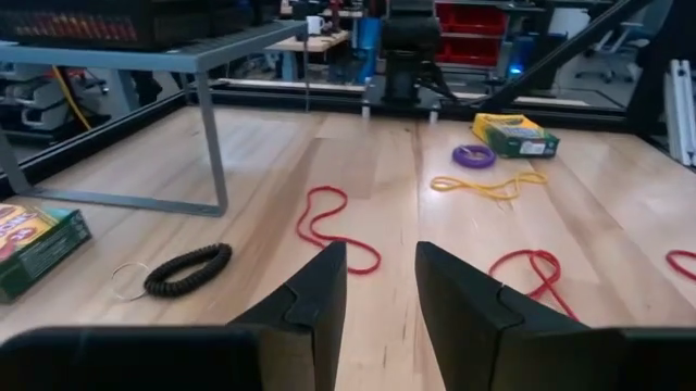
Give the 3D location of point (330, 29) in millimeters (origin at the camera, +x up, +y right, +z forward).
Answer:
(1011, -125, 2098)

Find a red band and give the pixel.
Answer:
(332, 237)

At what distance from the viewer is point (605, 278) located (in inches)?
10.21

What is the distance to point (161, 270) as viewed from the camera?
24.2 cm

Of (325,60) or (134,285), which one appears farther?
(325,60)

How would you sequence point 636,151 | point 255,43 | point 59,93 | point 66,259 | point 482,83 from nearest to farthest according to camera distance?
point 66,259
point 255,43
point 636,151
point 59,93
point 482,83

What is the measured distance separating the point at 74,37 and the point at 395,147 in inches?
13.23

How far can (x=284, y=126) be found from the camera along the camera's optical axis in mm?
522

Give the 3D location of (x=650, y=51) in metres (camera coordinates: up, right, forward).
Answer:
(0.204, 0.416, 0.484)

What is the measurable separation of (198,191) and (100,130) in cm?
20.1

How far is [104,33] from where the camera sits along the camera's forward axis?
244mm

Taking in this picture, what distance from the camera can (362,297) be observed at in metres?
0.24

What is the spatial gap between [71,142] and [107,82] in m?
3.23

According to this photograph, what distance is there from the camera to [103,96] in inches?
111.42

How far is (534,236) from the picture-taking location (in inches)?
11.92

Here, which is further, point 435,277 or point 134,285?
point 134,285

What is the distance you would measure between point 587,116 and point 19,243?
2.234 ft

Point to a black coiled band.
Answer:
(187, 269)

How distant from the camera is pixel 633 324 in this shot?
22.3 cm
